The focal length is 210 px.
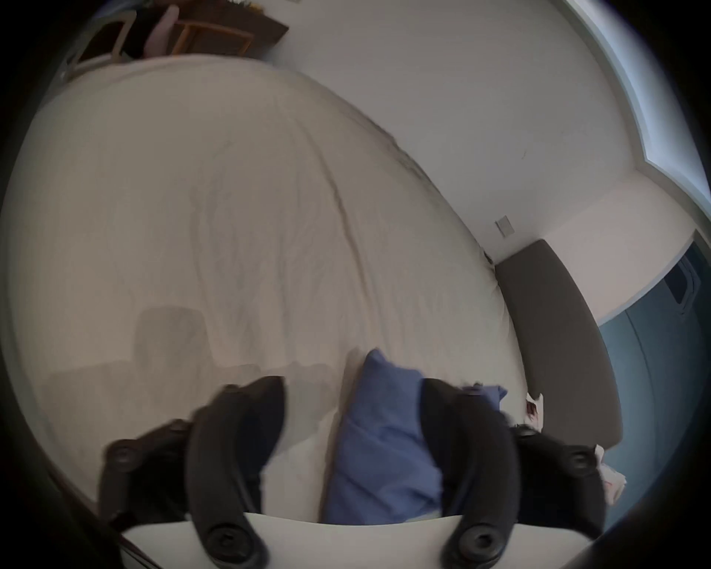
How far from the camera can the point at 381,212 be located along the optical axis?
0.326m

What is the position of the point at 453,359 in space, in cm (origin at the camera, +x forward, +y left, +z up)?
(28.4, -14.7, -11.2)

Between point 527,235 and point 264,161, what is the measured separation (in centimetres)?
179.8

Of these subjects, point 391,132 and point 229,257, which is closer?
point 229,257

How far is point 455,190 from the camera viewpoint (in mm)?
1201

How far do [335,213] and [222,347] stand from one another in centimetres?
18.6

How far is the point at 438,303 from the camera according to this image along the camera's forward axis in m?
0.326

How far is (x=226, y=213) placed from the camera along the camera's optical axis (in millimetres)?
139

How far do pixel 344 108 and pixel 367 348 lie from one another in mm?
814

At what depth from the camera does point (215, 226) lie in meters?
0.129

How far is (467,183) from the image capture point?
114.1cm

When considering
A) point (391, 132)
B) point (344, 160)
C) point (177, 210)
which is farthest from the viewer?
point (391, 132)

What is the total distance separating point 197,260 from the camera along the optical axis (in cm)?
11.1

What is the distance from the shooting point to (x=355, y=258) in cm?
22.4

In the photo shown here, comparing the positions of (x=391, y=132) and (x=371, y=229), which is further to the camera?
(x=391, y=132)

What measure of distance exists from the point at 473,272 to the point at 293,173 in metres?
0.678

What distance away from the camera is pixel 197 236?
11.6 cm

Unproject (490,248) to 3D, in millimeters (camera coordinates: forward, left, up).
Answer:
(1424, -1055, 294)

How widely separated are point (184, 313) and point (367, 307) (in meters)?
0.156

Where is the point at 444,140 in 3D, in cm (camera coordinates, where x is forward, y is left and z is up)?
(99.1, -52.7, 86.2)

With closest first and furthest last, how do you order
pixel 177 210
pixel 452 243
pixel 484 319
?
pixel 177 210 < pixel 484 319 < pixel 452 243

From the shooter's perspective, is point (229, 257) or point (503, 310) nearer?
point (229, 257)

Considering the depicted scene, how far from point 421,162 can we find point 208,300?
4.469 ft
